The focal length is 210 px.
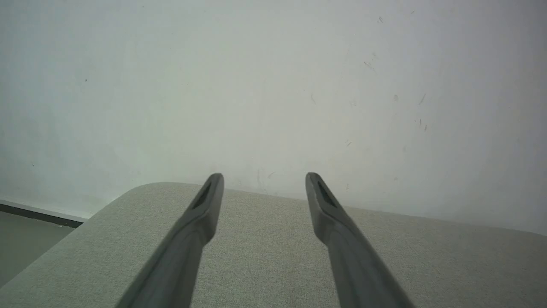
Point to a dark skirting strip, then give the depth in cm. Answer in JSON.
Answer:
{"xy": [37, 215], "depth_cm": 84.7}

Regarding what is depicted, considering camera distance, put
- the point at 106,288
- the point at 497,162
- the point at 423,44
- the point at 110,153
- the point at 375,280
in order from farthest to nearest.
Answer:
1. the point at 110,153
2. the point at 497,162
3. the point at 423,44
4. the point at 106,288
5. the point at 375,280

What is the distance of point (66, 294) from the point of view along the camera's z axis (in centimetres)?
24.6

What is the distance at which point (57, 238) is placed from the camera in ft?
2.53

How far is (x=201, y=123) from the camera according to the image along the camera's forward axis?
60.5 cm

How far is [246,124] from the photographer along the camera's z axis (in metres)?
0.59

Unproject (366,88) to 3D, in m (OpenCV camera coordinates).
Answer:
(0.237, -0.152, 0.515)

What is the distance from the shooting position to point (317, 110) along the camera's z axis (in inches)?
21.68

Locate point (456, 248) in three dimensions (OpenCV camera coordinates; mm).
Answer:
(350, 186, 379)

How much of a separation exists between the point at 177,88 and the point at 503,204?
999 mm

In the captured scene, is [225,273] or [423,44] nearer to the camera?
[225,273]

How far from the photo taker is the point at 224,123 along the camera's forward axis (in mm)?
596

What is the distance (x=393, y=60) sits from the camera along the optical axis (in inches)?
19.12

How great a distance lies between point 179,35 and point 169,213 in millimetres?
432

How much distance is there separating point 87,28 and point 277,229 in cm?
71.2

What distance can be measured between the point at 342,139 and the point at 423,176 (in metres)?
0.25

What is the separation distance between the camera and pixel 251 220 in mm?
402

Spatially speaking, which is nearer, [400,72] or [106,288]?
[106,288]
